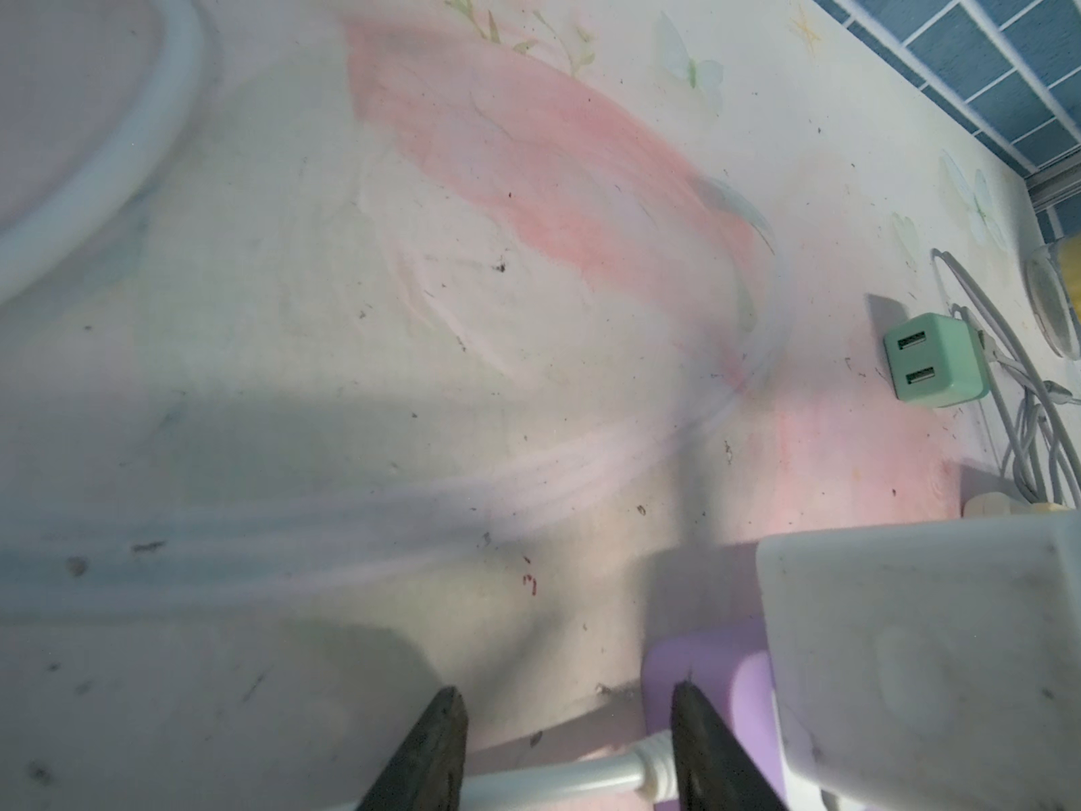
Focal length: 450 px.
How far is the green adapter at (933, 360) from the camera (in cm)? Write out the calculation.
Actual size ≈ 4.7 cm
Endpoints: (890, 371), (981, 349)
Size in pixels = √((981 − 890)² + (371 − 349)²) = 94 px
Depth = focal length × actual size ÷ size in pixels = 450 × 4.7 ÷ 94 = 22.5 cm
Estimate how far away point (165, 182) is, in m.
0.091
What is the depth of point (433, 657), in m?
0.098
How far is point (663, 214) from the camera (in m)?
0.171
